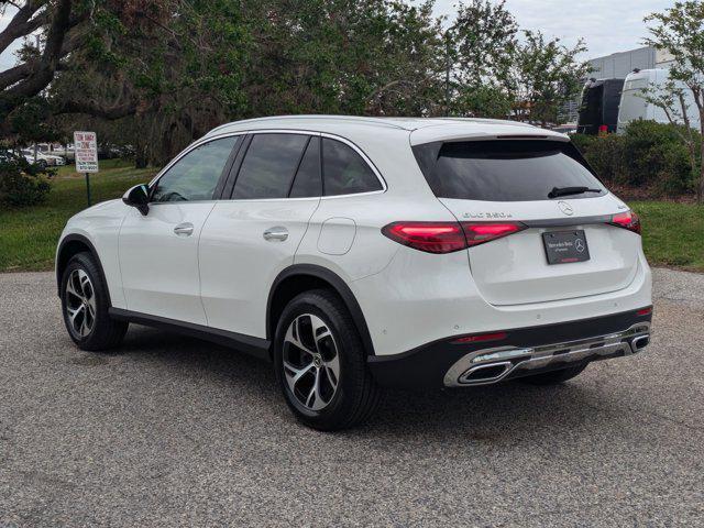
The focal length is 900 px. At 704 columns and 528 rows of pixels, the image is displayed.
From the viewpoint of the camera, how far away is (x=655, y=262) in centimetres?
1177

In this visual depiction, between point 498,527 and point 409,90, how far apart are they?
59.1 feet

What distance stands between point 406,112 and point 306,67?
2510 mm

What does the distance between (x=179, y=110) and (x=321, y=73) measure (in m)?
3.67

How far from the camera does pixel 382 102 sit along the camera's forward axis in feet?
69.9

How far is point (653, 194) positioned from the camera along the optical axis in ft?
58.6

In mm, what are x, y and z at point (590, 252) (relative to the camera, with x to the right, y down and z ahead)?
(1277, -62, 4828)

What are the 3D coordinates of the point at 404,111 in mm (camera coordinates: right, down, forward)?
(1199, -3495, 20656)

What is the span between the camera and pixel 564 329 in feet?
15.1

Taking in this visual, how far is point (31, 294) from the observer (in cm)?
1062

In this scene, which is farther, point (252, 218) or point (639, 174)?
point (639, 174)

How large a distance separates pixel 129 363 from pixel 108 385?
68 cm

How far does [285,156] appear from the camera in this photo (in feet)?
18.0

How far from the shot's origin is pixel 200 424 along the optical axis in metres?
5.20

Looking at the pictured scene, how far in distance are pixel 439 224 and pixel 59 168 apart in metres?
57.5

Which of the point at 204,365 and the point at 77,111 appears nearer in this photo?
the point at 204,365

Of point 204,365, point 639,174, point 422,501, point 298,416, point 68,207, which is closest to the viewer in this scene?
point 422,501

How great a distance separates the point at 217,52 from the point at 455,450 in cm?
1526

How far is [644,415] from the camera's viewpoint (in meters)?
5.33

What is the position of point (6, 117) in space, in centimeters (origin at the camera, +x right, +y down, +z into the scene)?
(-831, -353, 2164)

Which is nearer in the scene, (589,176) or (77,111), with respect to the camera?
(589,176)

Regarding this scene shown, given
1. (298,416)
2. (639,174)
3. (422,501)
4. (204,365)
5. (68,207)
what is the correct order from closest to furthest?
(422,501) → (298,416) → (204,365) → (639,174) → (68,207)

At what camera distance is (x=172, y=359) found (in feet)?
22.7
